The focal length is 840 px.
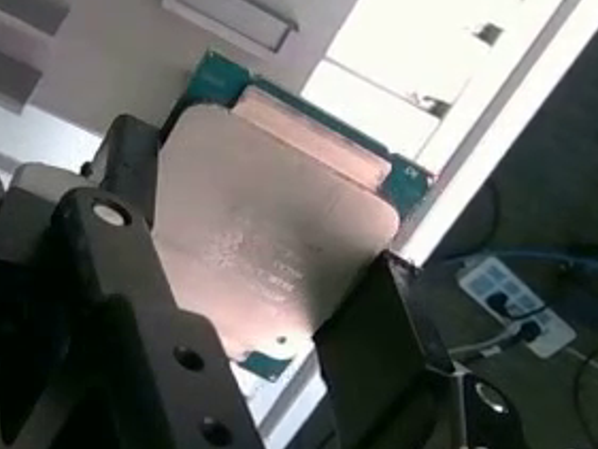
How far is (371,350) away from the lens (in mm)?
142

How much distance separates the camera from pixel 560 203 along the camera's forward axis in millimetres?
1367

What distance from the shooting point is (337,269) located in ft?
0.494

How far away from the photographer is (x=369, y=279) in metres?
0.150

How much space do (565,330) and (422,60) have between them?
3.865 ft

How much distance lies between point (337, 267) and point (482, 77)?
0.271 metres

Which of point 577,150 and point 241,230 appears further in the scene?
point 577,150

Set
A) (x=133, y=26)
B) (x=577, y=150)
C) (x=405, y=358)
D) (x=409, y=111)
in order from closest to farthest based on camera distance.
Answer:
1. (x=405, y=358)
2. (x=133, y=26)
3. (x=409, y=111)
4. (x=577, y=150)

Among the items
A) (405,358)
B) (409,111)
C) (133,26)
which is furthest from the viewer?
(409,111)

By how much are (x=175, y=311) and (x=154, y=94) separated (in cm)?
30.6

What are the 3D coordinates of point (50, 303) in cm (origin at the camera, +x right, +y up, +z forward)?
(-3.1, -1.0, 10.0)

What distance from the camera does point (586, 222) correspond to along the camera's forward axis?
1386 millimetres

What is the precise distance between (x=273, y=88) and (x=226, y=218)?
0.023 m

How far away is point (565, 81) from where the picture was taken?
1.272 meters

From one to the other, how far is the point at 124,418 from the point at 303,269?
75 mm

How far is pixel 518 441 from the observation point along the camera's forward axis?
0.368ft

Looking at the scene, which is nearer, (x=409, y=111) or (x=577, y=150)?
(x=409, y=111)

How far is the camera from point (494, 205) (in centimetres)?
136.0

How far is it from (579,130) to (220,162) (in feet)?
4.107

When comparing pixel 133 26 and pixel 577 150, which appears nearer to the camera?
pixel 133 26

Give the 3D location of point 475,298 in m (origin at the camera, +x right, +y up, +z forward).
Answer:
(0.289, -0.125, 1.434)

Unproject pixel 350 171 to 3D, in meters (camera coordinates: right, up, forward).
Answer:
(0.008, 0.009, 0.143)

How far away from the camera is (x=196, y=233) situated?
0.145 m
